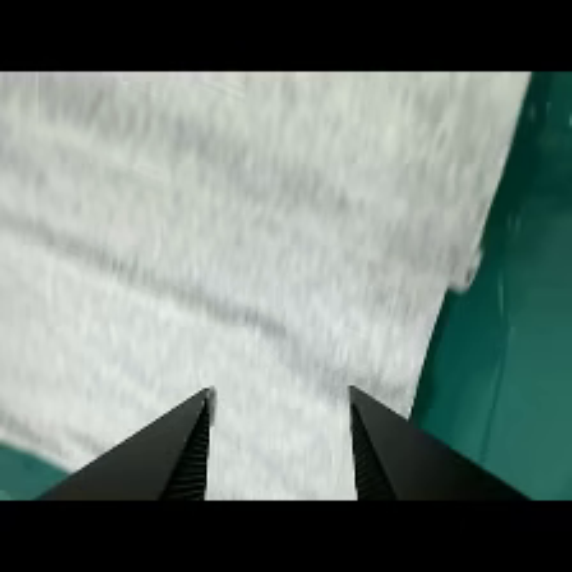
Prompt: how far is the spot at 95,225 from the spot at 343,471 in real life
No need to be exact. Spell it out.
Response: Sixteen centimetres

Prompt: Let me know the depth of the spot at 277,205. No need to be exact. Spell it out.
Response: Twenty-two centimetres

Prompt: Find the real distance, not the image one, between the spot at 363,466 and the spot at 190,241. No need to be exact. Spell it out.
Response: Thirteen centimetres

